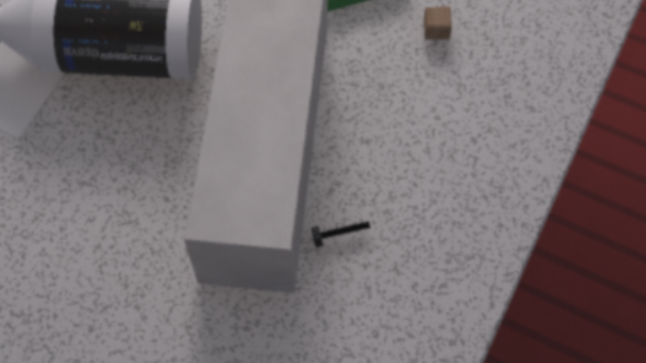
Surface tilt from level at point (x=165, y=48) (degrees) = 53 degrees
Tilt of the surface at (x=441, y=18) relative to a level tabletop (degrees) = 1 degree
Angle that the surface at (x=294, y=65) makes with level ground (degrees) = 0 degrees
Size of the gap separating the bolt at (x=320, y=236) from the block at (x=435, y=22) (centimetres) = 16.0cm
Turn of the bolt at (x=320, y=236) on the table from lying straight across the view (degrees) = 14 degrees
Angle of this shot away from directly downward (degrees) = 25 degrees
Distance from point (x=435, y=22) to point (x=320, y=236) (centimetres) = 19.2cm
